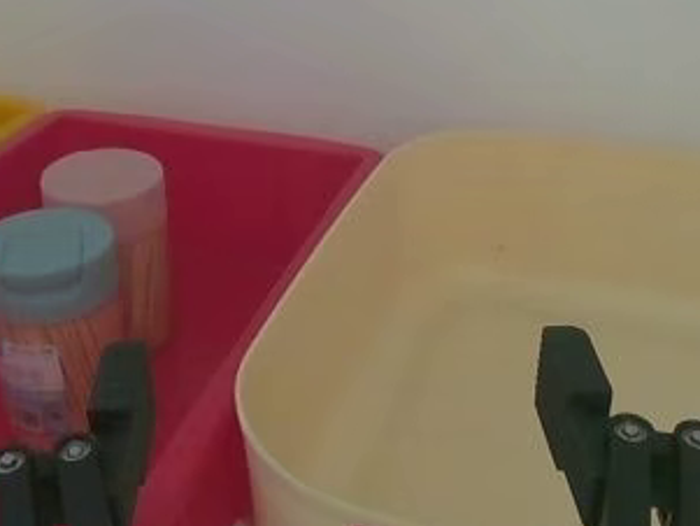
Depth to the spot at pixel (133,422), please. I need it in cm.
It's about 15.4 cm away.
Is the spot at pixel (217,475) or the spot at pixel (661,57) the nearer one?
the spot at pixel (217,475)
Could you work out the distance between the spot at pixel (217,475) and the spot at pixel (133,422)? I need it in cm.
roughly 11.4 cm
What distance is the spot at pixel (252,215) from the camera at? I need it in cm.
44.1 cm from the camera.
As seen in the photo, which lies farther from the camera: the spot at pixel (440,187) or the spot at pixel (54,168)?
The spot at pixel (440,187) is the farther one.
